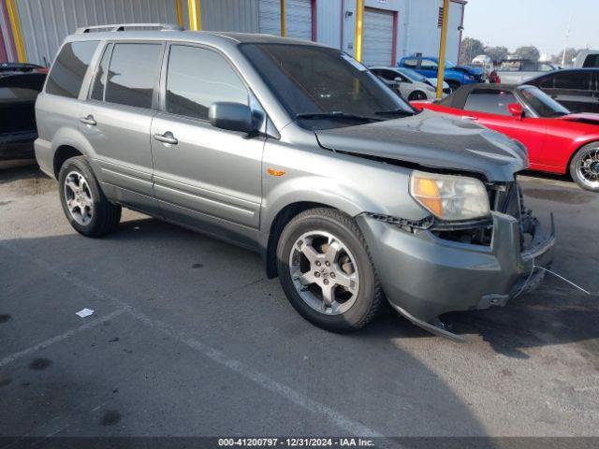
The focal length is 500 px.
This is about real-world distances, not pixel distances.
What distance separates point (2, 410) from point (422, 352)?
2.32 m

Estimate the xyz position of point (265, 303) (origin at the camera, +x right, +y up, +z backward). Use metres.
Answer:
(-0.25, -0.57, -3.65)

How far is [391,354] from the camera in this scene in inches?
120

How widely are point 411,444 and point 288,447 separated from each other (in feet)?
1.87

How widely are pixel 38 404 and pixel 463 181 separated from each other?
8.35ft

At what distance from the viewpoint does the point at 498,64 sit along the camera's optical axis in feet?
80.0

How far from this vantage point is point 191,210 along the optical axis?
3.90 m

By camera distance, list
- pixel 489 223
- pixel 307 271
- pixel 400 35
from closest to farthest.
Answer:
pixel 489 223 → pixel 307 271 → pixel 400 35

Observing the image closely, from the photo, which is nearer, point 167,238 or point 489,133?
point 489,133

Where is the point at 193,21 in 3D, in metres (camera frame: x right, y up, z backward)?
(-1.80, 3.44, -8.52)

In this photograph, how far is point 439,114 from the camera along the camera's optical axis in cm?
416

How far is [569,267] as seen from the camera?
4340 millimetres

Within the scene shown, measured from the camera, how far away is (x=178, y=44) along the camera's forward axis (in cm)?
388

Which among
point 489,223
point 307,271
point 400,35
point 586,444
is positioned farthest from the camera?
point 400,35

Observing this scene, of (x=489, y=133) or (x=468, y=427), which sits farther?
(x=489, y=133)

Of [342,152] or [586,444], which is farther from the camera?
[342,152]

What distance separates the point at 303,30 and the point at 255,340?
61.6ft

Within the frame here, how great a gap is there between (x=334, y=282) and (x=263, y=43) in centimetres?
188

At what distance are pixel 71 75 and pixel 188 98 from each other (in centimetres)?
172

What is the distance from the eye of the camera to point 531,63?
72.7ft

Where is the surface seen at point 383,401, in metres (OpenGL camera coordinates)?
(0.44, -0.92, -2.62)

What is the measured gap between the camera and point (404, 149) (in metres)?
2.93

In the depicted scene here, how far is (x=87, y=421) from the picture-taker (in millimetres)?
2469
